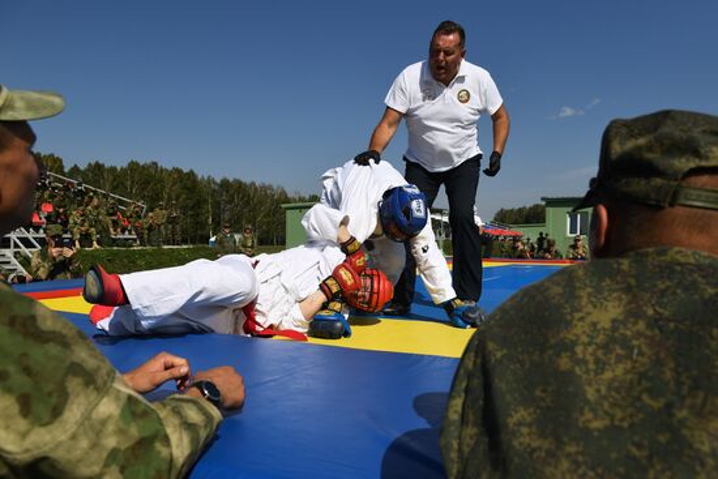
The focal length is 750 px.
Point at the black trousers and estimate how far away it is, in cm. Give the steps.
Position in the image: (458, 223)
Edges: (453, 169), (457, 295)
Apparent size = √((457 - 453)² + (295 - 169)²) = 126 px
Physical size ≈ 79.2 cm
Depth = focal length · physical size / apparent size = 750 · 79.2 / 126 = 471.4 cm
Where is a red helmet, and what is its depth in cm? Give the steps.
Position in the image: (371, 291)
Edges: (357, 308), (385, 274)
Apparent size = √((385 - 357)² + (308 - 274)²) = 44 px
Physical size ≈ 24.2 cm
Depth = focal length · physical size / apparent size = 750 · 24.2 / 44 = 412.5 cm
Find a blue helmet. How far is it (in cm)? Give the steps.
Position in the image: (402, 212)
Edges: (396, 240), (409, 184)
Apparent size = √((409 - 396)² + (240 - 184)²) = 57 px
Physical size ≈ 31.2 cm
Depth = focal length · physical size / apparent size = 750 · 31.2 / 57 = 410.5 cm
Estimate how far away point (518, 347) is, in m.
2.001
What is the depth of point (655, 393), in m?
1.915
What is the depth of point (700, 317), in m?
1.918
